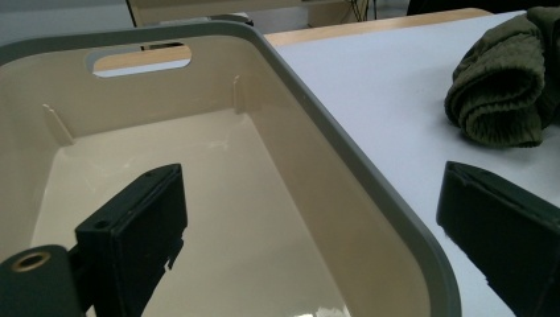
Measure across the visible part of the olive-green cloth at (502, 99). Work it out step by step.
Physical size ≈ 11.3 cm
Edge pixels: (502, 24), (502, 145)
Size in pixels = 145 − 24 = 121 px
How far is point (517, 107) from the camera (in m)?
0.23
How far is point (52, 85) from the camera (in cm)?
22.6
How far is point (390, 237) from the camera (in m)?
0.12
